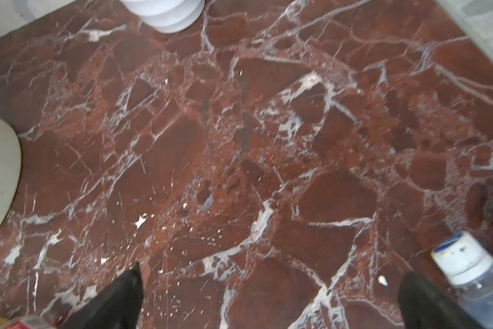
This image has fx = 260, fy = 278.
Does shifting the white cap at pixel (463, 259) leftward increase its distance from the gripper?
No.
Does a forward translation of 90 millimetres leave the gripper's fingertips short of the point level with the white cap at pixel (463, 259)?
No.
